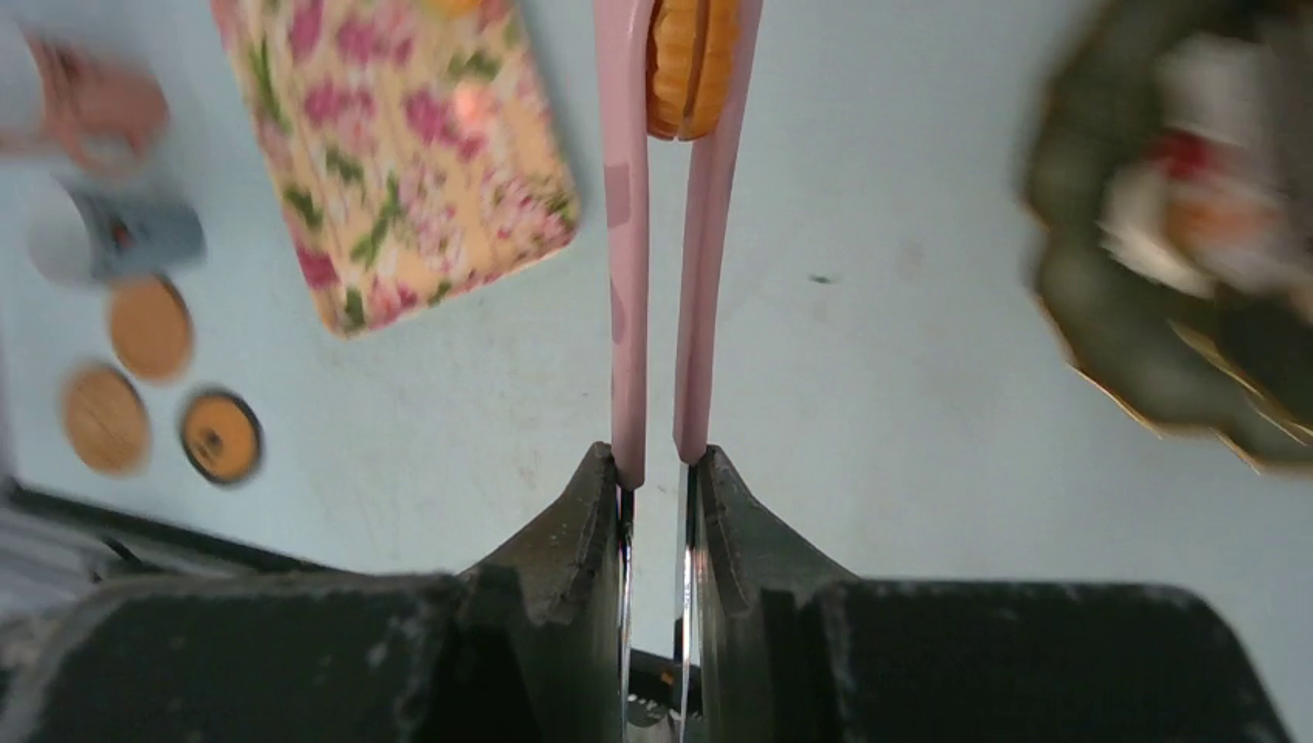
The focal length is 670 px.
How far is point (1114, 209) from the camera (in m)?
0.298
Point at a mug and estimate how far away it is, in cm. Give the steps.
Location: (107, 239)
Edges: (114, 195), (114, 280)
Apparent span = 280 - 195 = 85 px
Real span ≈ 5.7 cm
Distance = focal length * real span / apparent span = 670 * 5.7 / 85 = 44.9 cm
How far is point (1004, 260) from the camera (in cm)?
33.8
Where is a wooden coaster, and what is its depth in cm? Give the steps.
Location: (107, 426)
Edges: (79, 369), (130, 471)
Apparent span = sqrt((130 - 79)^2 + (471 - 369)^2) = 114 px
Real span ≈ 9.9 cm
Distance = focal length * real span / apparent span = 670 * 9.9 / 114 = 58.2 cm
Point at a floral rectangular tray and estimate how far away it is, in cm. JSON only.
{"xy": [389, 84], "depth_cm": 43.2}
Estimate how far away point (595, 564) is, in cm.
8.1
